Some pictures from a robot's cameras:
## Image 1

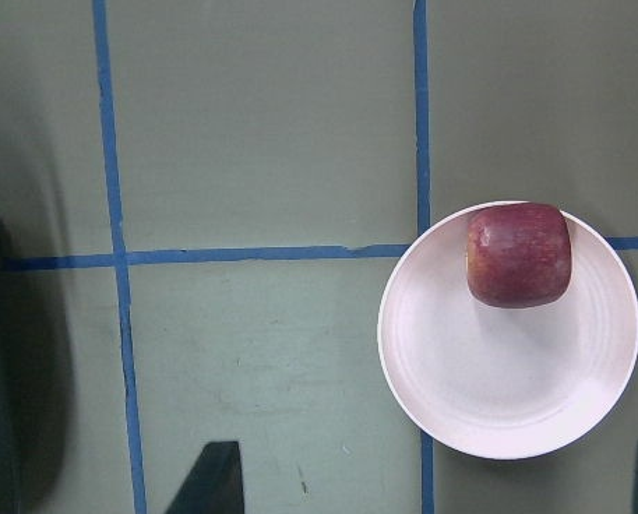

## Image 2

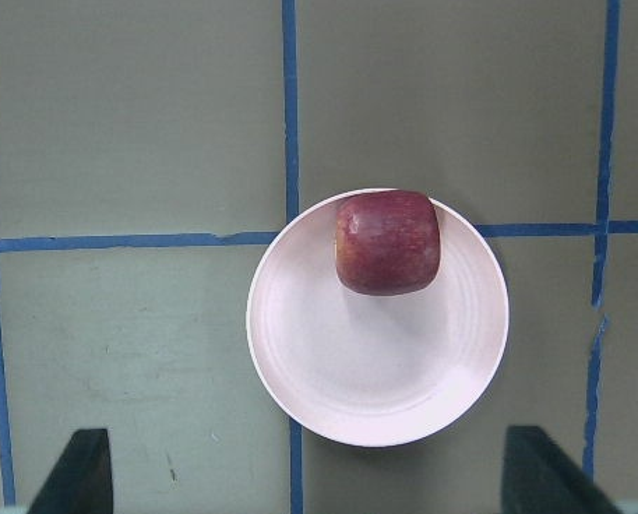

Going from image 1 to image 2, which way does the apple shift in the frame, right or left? left
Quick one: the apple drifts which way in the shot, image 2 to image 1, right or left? right
